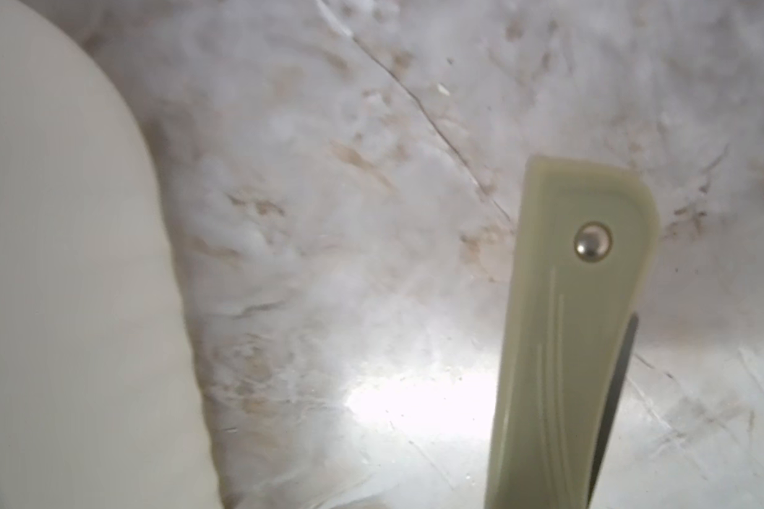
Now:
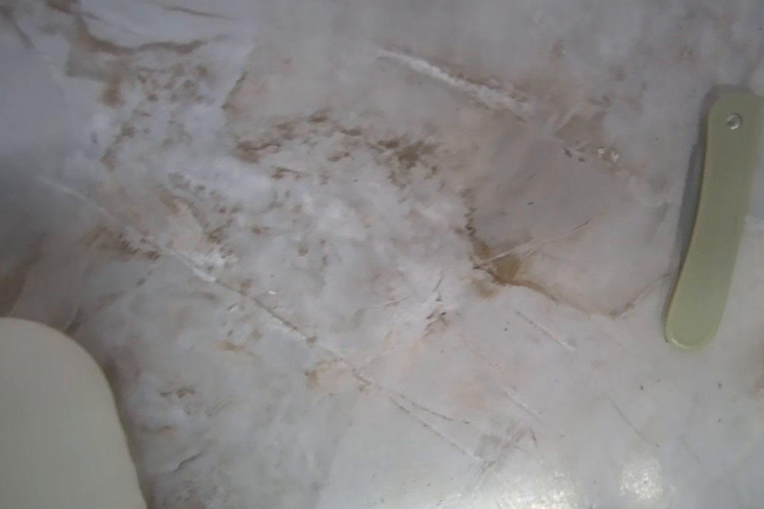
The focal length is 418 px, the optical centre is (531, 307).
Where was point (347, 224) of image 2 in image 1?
[605, 6]
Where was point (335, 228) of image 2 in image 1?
[582, 8]
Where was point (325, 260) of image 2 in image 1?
[547, 61]
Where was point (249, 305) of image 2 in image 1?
[400, 99]
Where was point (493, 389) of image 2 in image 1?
[727, 344]
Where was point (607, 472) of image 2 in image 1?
out of view
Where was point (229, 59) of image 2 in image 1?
out of view
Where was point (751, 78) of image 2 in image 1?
out of view
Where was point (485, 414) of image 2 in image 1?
[699, 373]
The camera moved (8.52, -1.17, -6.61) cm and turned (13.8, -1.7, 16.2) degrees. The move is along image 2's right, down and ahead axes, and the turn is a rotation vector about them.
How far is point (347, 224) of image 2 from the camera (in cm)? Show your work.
In image 1: (605, 6)
Lens distortion: small, but non-square pixels can throw off triangulation
Depth ≈ 18.2 cm
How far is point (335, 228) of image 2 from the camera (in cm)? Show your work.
In image 1: (582, 8)
Lens distortion: small, but non-square pixels can throw off triangulation
Depth ≈ 18.2 cm
